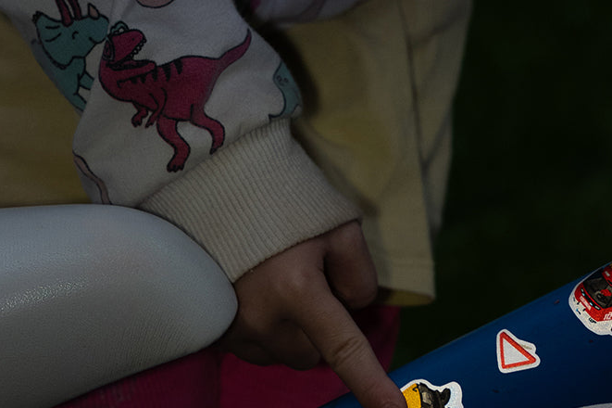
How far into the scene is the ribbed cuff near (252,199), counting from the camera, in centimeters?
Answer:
Roughly 62.3cm from the viewpoint.
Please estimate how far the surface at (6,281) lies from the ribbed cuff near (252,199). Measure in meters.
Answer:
Around 0.094m, point to point.
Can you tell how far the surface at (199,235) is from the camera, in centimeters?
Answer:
Its depth is about 62.6cm.
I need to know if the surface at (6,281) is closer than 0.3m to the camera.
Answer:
No
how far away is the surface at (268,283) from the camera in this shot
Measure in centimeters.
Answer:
62.6cm, roughly.
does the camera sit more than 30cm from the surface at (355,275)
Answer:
Yes
